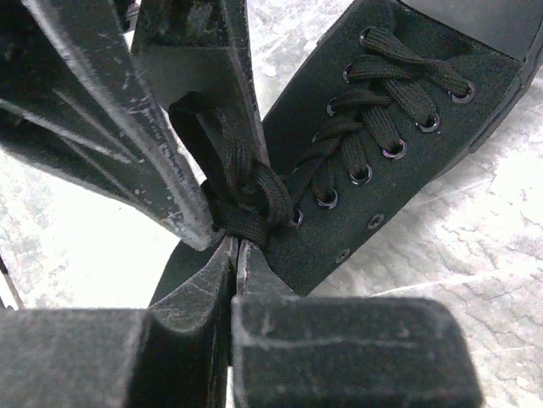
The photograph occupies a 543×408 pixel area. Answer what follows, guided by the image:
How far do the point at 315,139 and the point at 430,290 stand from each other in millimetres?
94

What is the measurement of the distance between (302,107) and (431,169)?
6.4cm

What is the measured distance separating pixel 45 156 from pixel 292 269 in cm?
9.8

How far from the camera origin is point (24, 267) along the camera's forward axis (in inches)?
10.93

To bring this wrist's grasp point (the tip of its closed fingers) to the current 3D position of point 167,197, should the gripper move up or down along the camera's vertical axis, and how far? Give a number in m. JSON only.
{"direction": "up", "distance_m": 0.020}

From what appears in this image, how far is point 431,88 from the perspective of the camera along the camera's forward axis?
14.5 centimetres

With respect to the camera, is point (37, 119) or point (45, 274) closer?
point (37, 119)

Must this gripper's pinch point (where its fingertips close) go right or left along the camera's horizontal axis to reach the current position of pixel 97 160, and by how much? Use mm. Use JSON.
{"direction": "left", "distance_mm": 48}

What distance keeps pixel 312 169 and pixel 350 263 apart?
0.067 metres

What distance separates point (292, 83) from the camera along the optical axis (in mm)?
182

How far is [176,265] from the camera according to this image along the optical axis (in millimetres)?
188

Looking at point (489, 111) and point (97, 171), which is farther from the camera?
point (489, 111)

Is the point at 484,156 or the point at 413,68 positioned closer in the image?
the point at 413,68

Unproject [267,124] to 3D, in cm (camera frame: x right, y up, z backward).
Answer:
(-0.2, 4.0, -18.4)

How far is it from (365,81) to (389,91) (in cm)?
1.3

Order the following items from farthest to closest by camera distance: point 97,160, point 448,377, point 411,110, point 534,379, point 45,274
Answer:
point 45,274 → point 534,379 → point 411,110 → point 97,160 → point 448,377

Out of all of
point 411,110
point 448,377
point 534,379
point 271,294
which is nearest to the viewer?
point 448,377

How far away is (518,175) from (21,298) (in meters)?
0.337

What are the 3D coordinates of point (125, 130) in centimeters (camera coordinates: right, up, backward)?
(-3.8, 1.9, -9.5)

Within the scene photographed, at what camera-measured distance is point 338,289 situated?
0.199 metres

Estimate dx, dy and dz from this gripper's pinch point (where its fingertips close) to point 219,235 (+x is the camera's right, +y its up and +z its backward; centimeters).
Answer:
(-1.0, 0.5, 0.0)

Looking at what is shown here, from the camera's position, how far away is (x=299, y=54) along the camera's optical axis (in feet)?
0.697

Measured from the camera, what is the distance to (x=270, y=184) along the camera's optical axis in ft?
0.462

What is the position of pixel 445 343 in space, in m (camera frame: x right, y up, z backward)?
(0.015, -0.012, -0.032)

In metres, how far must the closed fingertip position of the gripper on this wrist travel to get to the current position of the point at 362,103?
0.078

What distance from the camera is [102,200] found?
0.837 ft

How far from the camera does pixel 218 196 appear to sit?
152 millimetres
